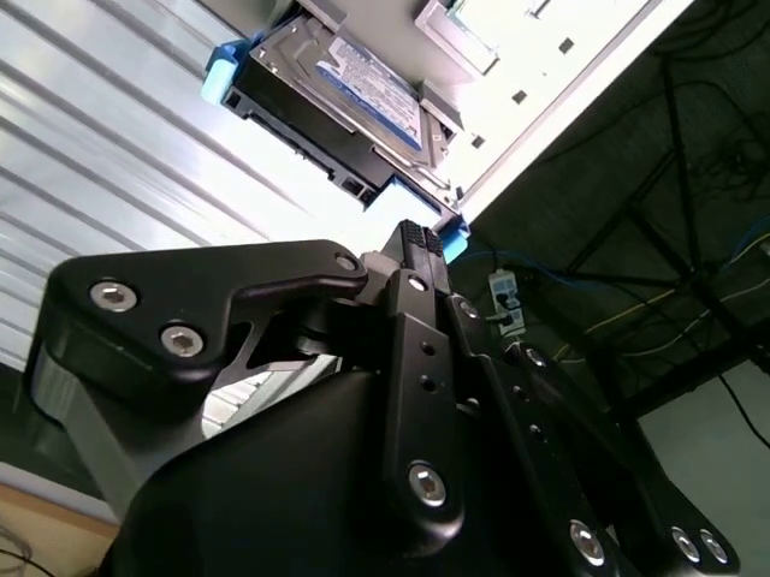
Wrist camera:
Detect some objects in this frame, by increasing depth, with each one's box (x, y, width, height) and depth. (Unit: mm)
- silver hard drive: [251, 14, 198, 176]; 212 mm
- black metal frame: [520, 61, 250, 368]; 949 mm
- white electrical box: [488, 269, 38, 68]; 1413 mm

